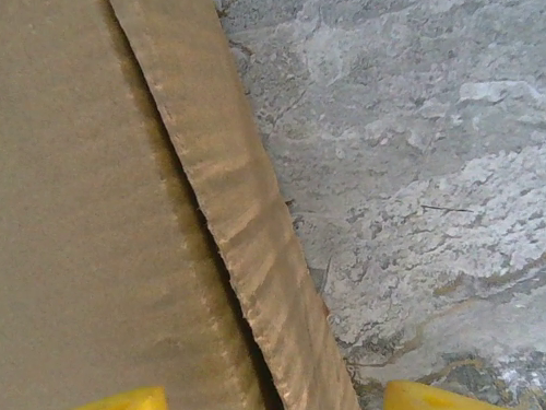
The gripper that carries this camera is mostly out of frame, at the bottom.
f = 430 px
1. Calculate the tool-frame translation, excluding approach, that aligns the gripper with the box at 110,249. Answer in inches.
You'd move 1.5 inches left and 1.1 inches up.
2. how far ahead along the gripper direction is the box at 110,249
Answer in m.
0.020 metres.
